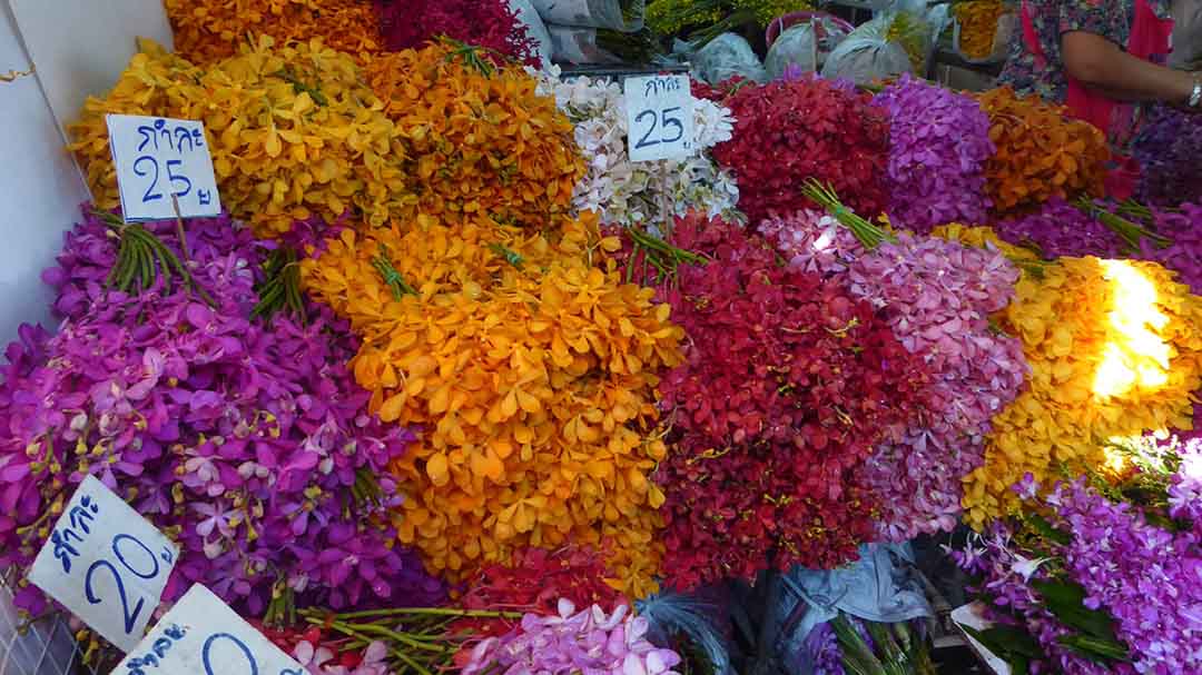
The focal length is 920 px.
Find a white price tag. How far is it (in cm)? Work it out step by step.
Pixel: (105, 564)
Edge pixels: (76, 490), (136, 644)
Span in the image = sqrt((136 - 76)^2 + (644 - 490)^2) = 165 px
Physical span: about 13.1 cm
Distance from the camera = focal length * physical span / span in the image = 920 * 13.1 / 165 = 73.0 cm
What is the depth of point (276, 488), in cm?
83.6
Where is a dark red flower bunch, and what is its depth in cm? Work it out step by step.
Pixel: (775, 413)
Edge pixels: (764, 567), (775, 254)
Span in the image = sqrt((775 - 764)^2 + (567 - 254)^2) = 313 px
Physical span: about 34.9 cm
Distance from the camera = focal length * physical span / span in the image = 920 * 34.9 / 313 = 102.6 cm
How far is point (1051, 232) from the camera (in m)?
1.309
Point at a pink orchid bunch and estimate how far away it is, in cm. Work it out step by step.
Pixel: (945, 344)
Edge pixels: (897, 238), (955, 524)
Span in the image = sqrt((955 - 897)^2 + (524 - 238)^2) = 292 px
Physical span: about 34.0 cm
Distance from the camera = focal length * physical span / span in the image = 920 * 34.0 / 292 = 107.1 cm
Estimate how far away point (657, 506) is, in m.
0.985
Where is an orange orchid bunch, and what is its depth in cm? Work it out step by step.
Pixel: (511, 387)
Edge pixels: (406, 228), (644, 593)
Span in the image = sqrt((644 - 406)^2 + (593 - 228)^2) = 436 px
Physical span: about 45.7 cm
Distance from the camera = focal length * physical span / span in the image = 920 * 45.7 / 436 = 96.4 cm
